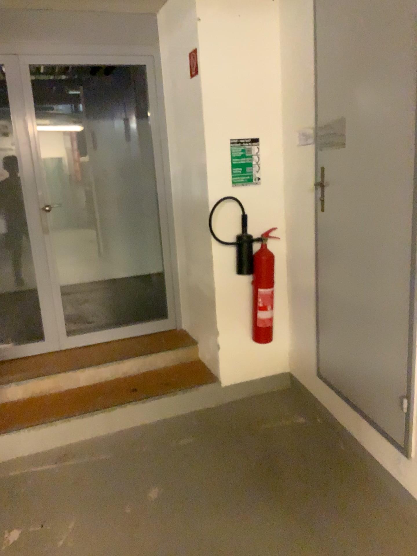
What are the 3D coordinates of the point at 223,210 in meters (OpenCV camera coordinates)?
(0.10, -0.37, 2.86)

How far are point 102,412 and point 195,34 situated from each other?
7.54ft

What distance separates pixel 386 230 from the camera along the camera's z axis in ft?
6.26

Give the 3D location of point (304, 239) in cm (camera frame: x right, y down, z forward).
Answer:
(58, -20, 280)

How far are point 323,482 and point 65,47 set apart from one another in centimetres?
304

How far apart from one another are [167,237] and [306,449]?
70.8 inches

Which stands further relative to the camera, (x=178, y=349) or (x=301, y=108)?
(x=178, y=349)

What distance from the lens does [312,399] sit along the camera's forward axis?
9.61ft

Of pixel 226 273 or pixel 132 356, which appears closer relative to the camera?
pixel 226 273

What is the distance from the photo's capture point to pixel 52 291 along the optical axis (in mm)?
3359

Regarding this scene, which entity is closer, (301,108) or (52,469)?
(52,469)

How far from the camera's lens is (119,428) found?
2.82 meters

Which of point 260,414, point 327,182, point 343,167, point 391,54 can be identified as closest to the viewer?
point 391,54

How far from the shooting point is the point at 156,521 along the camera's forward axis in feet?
6.89

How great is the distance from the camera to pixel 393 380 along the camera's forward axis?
1.98 meters

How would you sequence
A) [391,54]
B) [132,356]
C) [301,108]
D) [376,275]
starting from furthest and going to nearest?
1. [132,356]
2. [301,108]
3. [376,275]
4. [391,54]

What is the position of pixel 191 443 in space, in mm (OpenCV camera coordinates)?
(-94, 981, 2672)

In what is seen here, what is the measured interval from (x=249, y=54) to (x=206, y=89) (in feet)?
1.12

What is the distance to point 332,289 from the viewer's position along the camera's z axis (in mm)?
2457

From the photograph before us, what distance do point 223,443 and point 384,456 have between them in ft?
2.92

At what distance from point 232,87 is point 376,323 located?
5.28ft

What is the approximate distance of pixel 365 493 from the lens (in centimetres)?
219

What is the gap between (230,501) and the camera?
2.19 m
